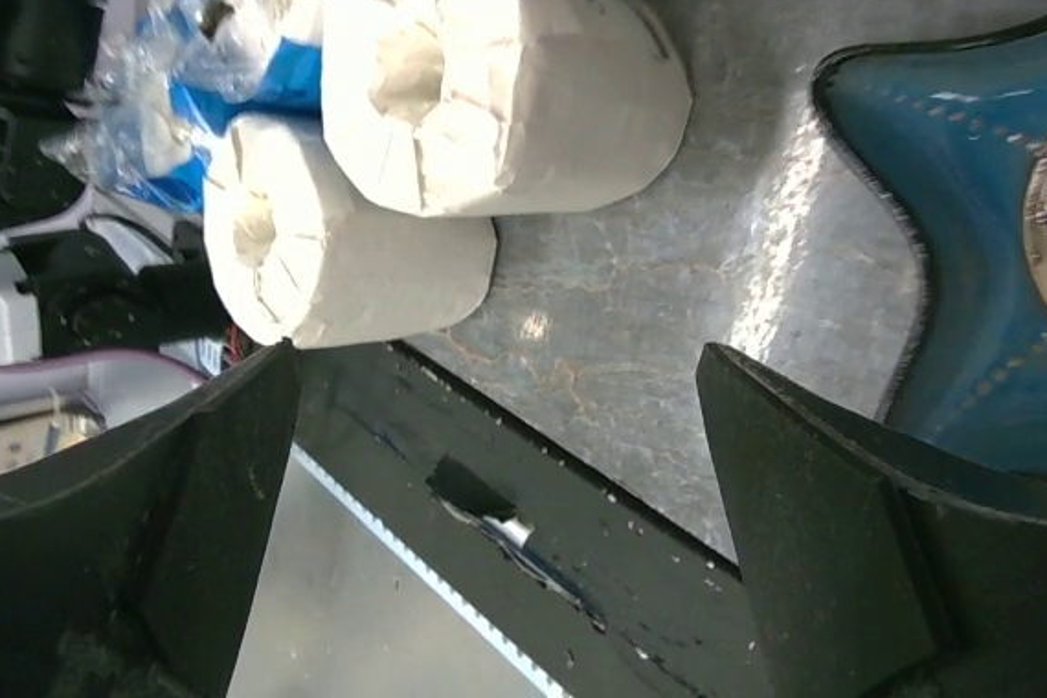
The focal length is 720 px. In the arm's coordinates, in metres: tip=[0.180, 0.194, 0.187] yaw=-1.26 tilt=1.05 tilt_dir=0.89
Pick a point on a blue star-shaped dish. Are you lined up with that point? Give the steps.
Blue star-shaped dish: pixel (945, 123)
Going straight down, the gripper lands at: (807, 294)
Error right in the picture ≈ 0.049 m
Error up in the picture ≈ 0.059 m
Picture right, in the arm's axes = (cos(yaw), sin(yaw)) = (cos(-1.26), sin(-1.26)) = (0.306, -0.952)
Picture up, in the arm's axes = (-sin(yaw), cos(yaw)) = (0.952, 0.306)
Move = error right · picture right + error up · picture up = 0.049 · (0.306, -0.952) + 0.059 · (0.952, 0.306) = (0.071, -0.029) m
New position = tip + move = (0.180, 0.194) + (0.071, -0.029) = (0.251, 0.165) m
Length of the move = √(0.071² + (-0.029)²) = 0.077 m
Lined up (within 0.02 m)? 0.077 ≥ 0.02, so no
